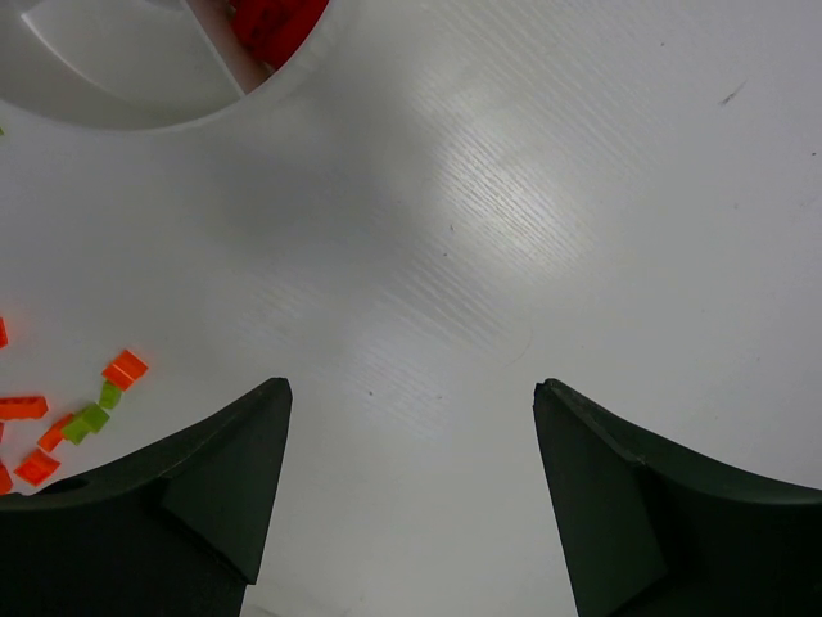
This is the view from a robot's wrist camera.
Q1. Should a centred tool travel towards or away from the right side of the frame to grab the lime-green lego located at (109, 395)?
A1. away from

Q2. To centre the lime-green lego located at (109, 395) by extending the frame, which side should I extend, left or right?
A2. left

